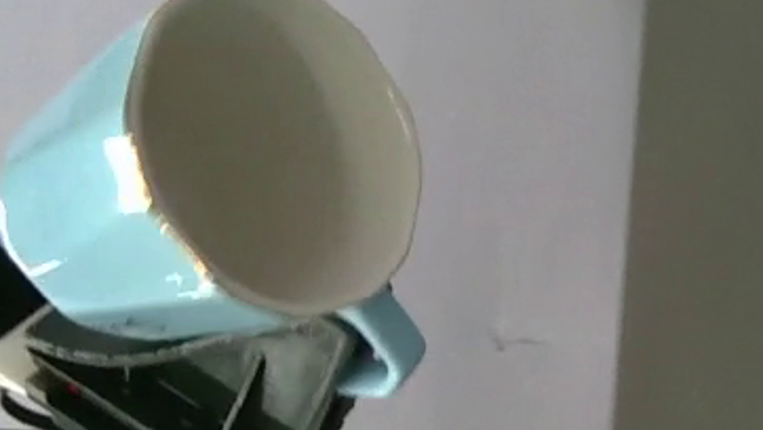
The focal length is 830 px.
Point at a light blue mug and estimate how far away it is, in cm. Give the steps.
Position in the image: (218, 182)
Edges: (36, 116), (415, 215)
Size in the image = √((415 - 36)² + (215 - 116)²) = 392 px
Real size ≈ 9.8 cm
Depth = focal length × real size / size in the image = 830 × 9.8 / 392 = 20.8 cm
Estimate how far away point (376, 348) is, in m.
0.232
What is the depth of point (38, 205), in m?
0.207
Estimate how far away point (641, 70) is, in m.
0.946
